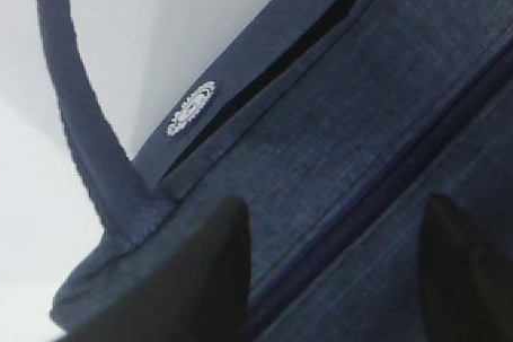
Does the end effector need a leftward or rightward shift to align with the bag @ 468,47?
Right.

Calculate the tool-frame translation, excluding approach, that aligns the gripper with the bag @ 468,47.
The gripper should go 1.6 in to the right and 1.0 in up.

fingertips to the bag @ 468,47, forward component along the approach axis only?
That'd be 2.7 in.

